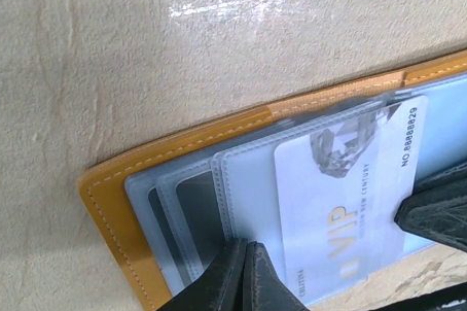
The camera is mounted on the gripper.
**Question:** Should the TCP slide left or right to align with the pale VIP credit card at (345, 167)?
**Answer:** Right.

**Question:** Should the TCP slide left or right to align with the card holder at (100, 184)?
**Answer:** Left.

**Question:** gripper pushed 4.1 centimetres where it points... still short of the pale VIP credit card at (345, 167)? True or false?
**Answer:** false

